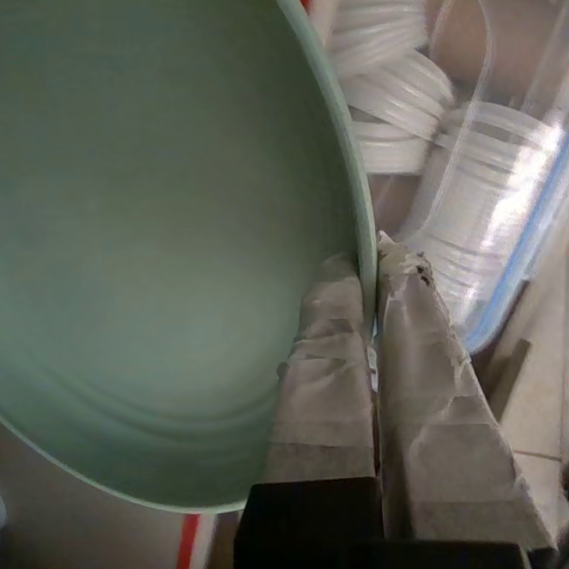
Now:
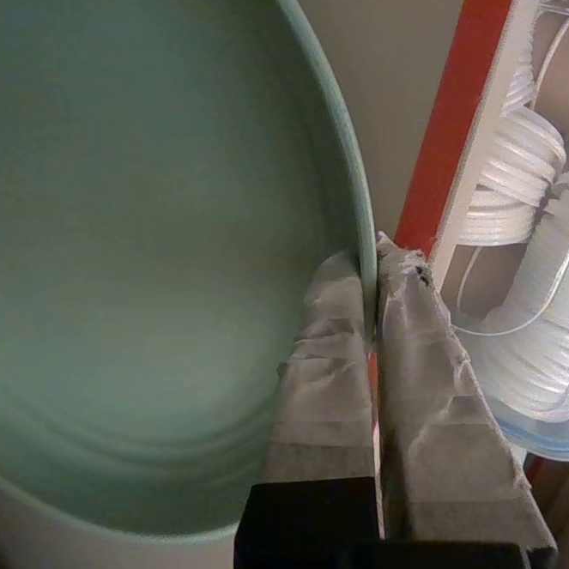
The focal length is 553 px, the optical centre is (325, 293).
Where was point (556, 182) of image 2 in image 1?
[444, 118]
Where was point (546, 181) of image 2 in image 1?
[436, 118]
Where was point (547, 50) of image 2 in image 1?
[439, 5]
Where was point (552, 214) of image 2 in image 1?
[442, 147]
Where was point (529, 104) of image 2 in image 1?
[422, 49]
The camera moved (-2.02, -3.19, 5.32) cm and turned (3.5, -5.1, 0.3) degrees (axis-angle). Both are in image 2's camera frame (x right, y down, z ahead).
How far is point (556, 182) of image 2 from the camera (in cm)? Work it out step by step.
Same point in image 1: (444, 118)
Lens distortion: small
With the camera's turn undone = (444, 118) rotated by (-3.5, 5.1, -0.3) degrees = (493, 150)
Disparity in x = 493 - 556 = -63 px
Pixels from centre = 493 - 325 = 168 px
Depth = (focal length · move right - pixels from centre · move ahead) / disparity = (553 · (-2.02) - 168 · 5.32) / (-63) = (-1117.06 - 893.76) / (-63) = -2010.82 / (-63) = 31.9 cm
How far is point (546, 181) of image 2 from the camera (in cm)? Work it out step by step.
Same point in image 1: (436, 118)
Lens distortion: small
With the camera's turn undone = (436, 118) rotated by (-3.5, 5.1, -0.3) degrees = (485, 150)
Disparity in x = 485 - 546 = -61 px
Pixels from centre = 485 - 325 = 160 px
Depth = (focal length · move right - pixels from centre · move ahead) / disparity = (553 · (-2.02) - 160 · 5.32) / (-61) = (-1117.06 - 851.2) / (-61) = -1968.26 / (-61) = 32.3 cm
